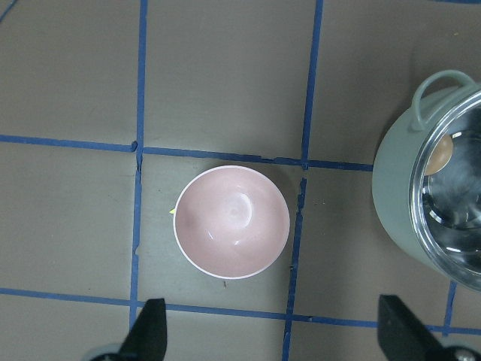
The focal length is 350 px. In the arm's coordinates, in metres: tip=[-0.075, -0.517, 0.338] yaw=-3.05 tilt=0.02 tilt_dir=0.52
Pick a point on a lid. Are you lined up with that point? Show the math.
Lid: pixel (445, 189)
Going straight down, the gripper lands at: (255, 196)
Gap right in the image ≈ 0.251 m
Gap up in the image ≈ 0.011 m
Image right, in the arm's axes = (cos(yaw), sin(yaw)) = (cos(-3.05), sin(-3.05)) = (-0.996, -0.091)
Image up, in the arm's axes = (-sin(yaw), cos(yaw)) = (0.091, -0.996)
Move = gap right × image right + gap up × image up = 0.251 × (-0.996, -0.091) + 0.011 × (0.091, -0.996) = (-0.249, -0.034) m
Goal = tip + move = (-0.075, -0.517) + (-0.249, -0.034) = (-0.324, -0.551) m
Distance to move = √((-0.249)² + (-0.034)²) = 0.251 m
Lined up (within 0.02 m)? 0.251 ≥ 0.02, so no
